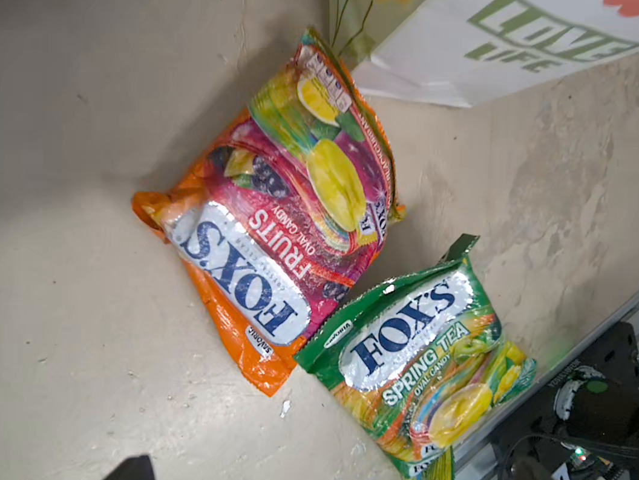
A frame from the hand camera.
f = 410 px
### Distance between pixel <520, 404> and pixel <423, 123> please
Report lengths in centimetres. Roughly is fine. Answer in a sentence.
The segment joining pixel <520, 404> and pixel <423, 123> has a length of 25cm.

### From where this photo was taken, how far away is pixel <104, 406> in centimetres? Roughly is fine. Answer in a sentence.
The distance between the camera and pixel <104, 406> comes out to 23cm.

### what depth is pixel <520, 404> at
Report lengths in centimetres. Roughly is fine. Answer in a sentence.
The scene depth at pixel <520, 404> is 36cm.

### distance camera pixel <423, 123>
Report lengths in centimetres. Roughly is fine. Answer in a sentence.
The distance from the camera to pixel <423, 123> is 30cm.

### What is the depth value of pixel <422, 426> in centimetres? Roughly is fine. Answer in a sentence.
The z-distance from the camera to pixel <422, 426> is 26cm.

### Depth reading at pixel <429, 5> in centimetres? Roughly is fine. Answer in a sentence.
The estimated depth of pixel <429, 5> from the camera is 16cm.

### What depth would a depth sensor at the camera report for pixel <442, 431> in centimetres? Roughly is fine. Answer in a sentence.
The camera sees pixel <442, 431> at a depth of 26cm.

